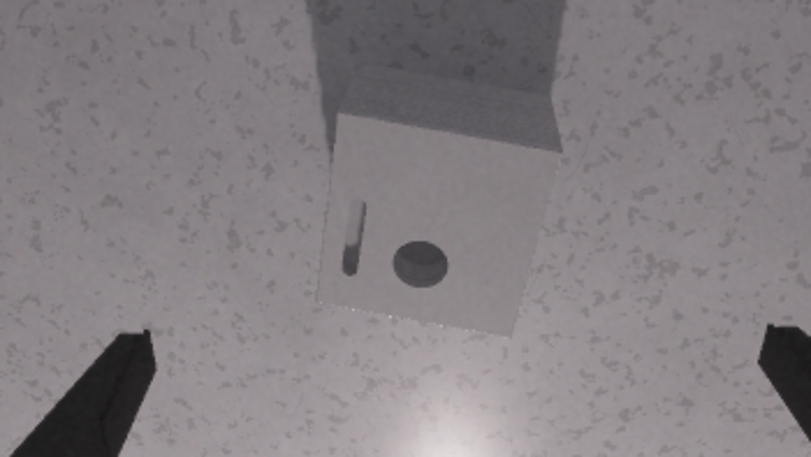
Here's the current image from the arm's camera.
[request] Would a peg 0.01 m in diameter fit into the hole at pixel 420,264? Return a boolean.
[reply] true
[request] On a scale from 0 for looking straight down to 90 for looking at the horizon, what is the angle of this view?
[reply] 30 deg
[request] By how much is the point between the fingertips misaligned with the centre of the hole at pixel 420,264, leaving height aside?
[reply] 0.05 m
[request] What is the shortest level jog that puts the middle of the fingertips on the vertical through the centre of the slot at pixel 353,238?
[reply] 0.06 m
